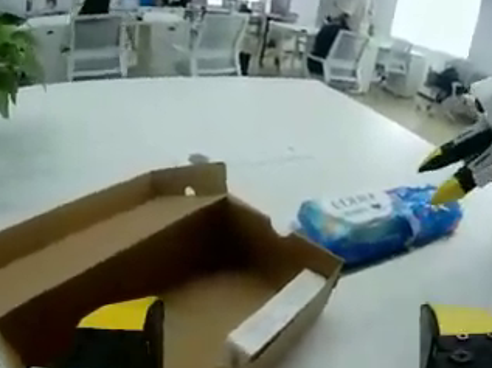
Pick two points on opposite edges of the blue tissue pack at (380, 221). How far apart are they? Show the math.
Real span ≈ 9.4 cm
Edges: (376, 193), (386, 258)
Apparent span = √((386 - 376)² + (258 - 193)²) = 66 px
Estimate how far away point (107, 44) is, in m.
2.17
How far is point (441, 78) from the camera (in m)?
4.37
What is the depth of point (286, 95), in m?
1.08
